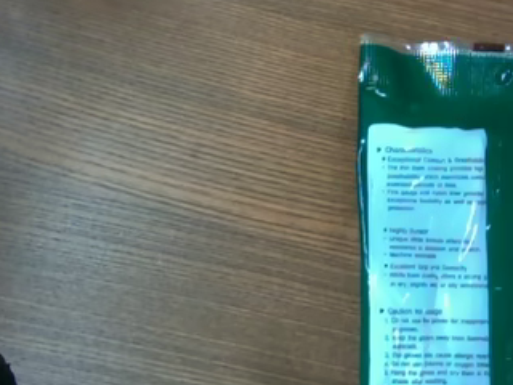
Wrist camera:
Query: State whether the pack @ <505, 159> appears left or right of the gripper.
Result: right
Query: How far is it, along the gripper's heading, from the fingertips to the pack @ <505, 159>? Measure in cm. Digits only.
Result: 14.6
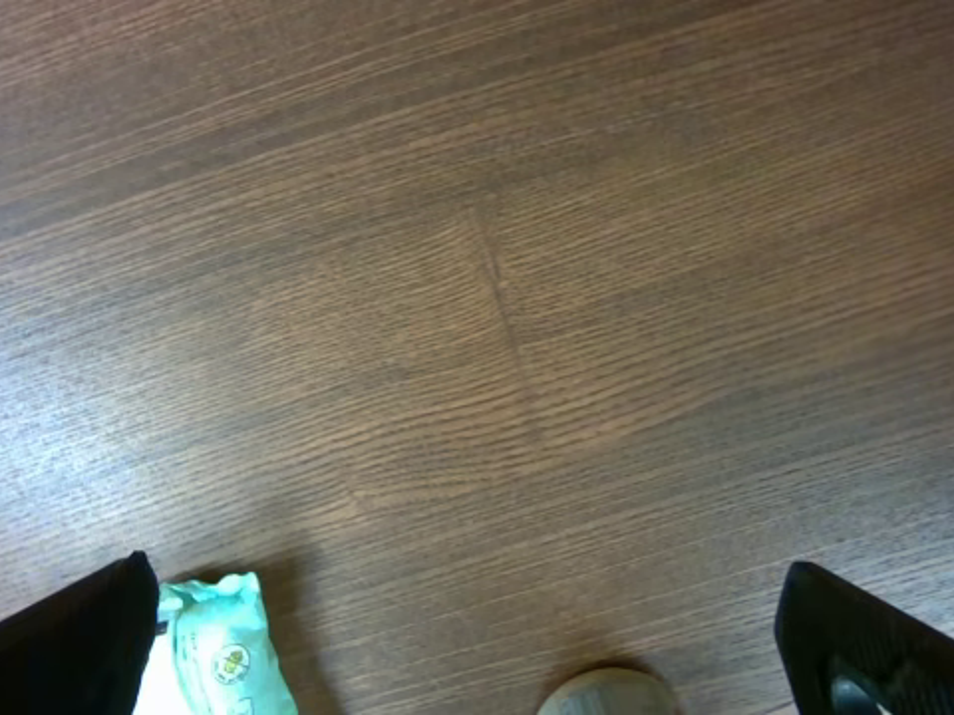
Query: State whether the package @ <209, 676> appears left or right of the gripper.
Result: left
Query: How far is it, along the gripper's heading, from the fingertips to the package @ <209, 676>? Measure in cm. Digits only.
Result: 7.8
